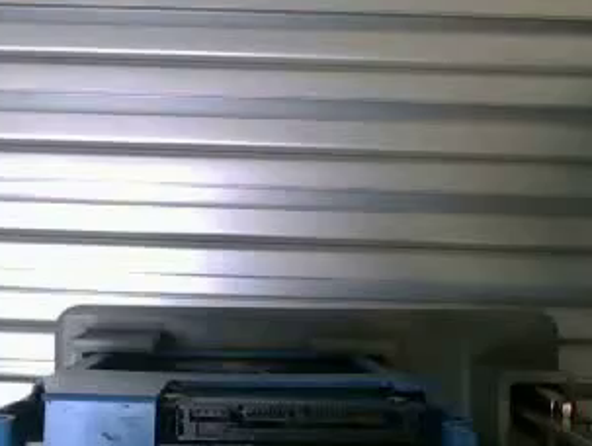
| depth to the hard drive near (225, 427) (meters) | 0.183 |
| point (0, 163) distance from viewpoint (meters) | 0.334 |
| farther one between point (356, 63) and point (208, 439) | point (356, 63) |
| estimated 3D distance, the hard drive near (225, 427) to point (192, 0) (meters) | 0.221 |
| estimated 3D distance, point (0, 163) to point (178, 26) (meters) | 0.101 |
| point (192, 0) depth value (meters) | 0.343 |
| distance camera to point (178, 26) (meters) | 0.343 |
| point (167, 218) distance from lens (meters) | 0.339 |
